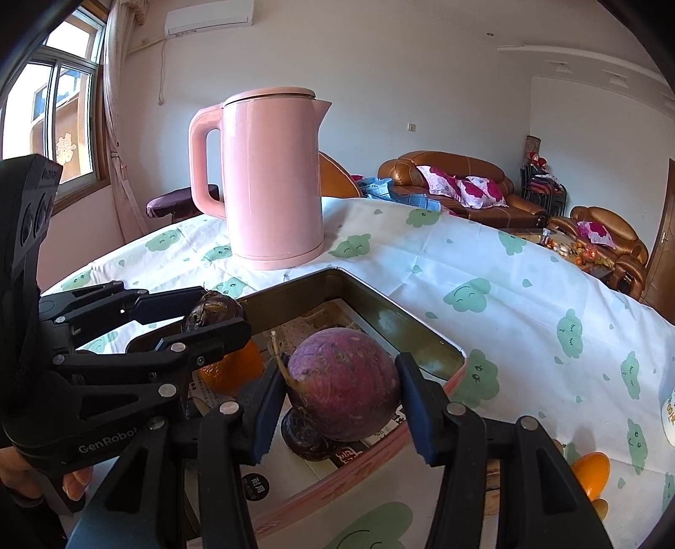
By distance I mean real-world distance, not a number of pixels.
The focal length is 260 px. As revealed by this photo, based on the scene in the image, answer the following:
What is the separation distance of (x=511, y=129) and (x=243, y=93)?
4.290m

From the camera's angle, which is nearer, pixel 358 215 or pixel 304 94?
pixel 304 94

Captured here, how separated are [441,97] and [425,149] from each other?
73.2 centimetres

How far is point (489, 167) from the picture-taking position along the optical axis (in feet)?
8.687

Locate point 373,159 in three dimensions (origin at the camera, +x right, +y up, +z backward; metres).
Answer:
(0.344, 1.352, -2.421)

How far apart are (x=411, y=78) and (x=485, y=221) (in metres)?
1.739

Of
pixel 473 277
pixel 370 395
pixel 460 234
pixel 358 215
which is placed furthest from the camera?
pixel 358 215

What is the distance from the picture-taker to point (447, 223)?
1.091 feet

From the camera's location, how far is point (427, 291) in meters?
0.291

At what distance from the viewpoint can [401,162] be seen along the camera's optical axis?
7.517ft

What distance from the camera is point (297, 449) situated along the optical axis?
124mm

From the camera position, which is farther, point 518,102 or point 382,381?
point 518,102

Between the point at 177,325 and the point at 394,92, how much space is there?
2905 mm

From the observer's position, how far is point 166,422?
6.1 cm

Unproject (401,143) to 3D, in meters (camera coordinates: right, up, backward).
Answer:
(0.653, 1.581, -2.414)

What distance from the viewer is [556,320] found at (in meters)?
0.230

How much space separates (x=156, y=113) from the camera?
4.647 ft

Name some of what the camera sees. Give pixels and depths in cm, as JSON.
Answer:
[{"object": "tray", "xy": [422, 334], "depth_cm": 17.7}, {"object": "small dark fruit", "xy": [304, 437], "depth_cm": 12.5}, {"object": "round purple fruit", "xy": [344, 384], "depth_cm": 8.8}]
